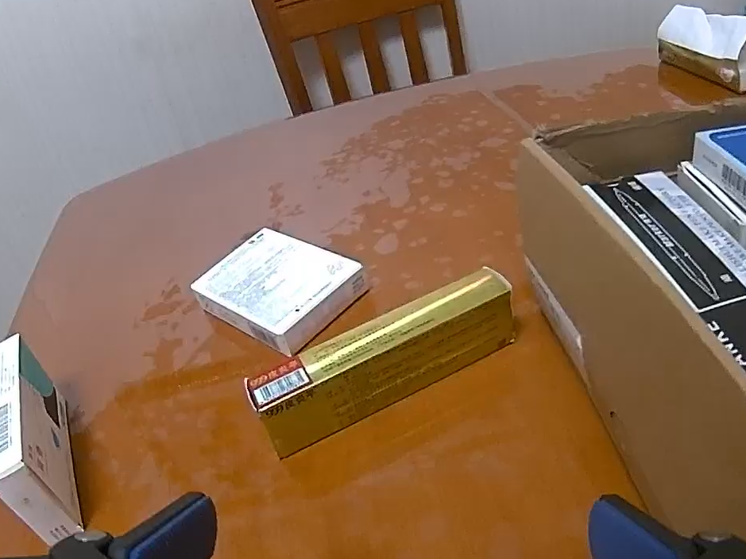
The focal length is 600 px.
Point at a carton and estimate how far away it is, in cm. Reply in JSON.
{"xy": [648, 349], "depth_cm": 18.4}
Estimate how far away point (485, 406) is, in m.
0.284
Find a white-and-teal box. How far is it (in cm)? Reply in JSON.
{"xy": [28, 429], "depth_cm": 25.2}
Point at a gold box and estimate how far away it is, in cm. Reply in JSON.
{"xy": [386, 357], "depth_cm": 27.2}
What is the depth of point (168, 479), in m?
0.284
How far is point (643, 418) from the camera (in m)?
0.201
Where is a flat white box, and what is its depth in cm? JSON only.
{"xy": [283, 290], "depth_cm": 34.6}
